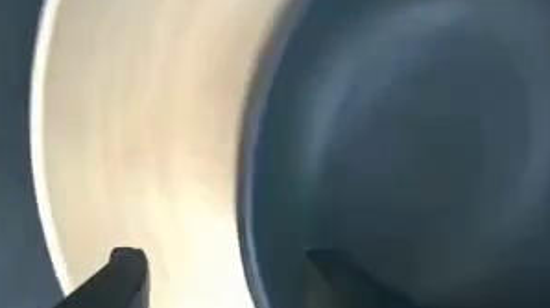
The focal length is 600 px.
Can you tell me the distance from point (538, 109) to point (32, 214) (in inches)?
6.24

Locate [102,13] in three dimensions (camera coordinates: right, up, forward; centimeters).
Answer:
(-4.4, 3.6, 14.9)

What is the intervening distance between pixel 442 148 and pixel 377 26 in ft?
0.12

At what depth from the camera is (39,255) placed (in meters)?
0.20

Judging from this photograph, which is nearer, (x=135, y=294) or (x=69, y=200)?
(x=135, y=294)

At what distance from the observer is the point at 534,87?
0.563ft

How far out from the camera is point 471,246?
0.17 metres

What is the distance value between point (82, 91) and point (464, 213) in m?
0.11

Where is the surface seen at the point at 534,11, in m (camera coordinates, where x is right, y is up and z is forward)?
(0.066, 0.036, 0.167)

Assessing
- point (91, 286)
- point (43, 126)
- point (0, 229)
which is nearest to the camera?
point (91, 286)

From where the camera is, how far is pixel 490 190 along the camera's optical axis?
0.17 meters

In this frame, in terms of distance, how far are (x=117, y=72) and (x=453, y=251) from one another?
0.10m

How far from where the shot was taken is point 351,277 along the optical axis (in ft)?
0.30

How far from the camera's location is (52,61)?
0.14 meters

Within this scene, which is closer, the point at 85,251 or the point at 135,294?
the point at 135,294

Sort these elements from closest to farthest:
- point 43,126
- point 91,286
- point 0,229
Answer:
point 91,286 < point 43,126 < point 0,229

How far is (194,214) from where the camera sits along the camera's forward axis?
16.9 cm

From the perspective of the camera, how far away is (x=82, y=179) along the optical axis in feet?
0.49

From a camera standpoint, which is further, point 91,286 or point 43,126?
point 43,126

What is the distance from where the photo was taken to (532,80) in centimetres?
17.1

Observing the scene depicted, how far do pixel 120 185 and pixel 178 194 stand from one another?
17 mm

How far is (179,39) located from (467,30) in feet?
0.25

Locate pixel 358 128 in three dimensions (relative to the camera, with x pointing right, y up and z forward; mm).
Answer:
(22, 7, 166)
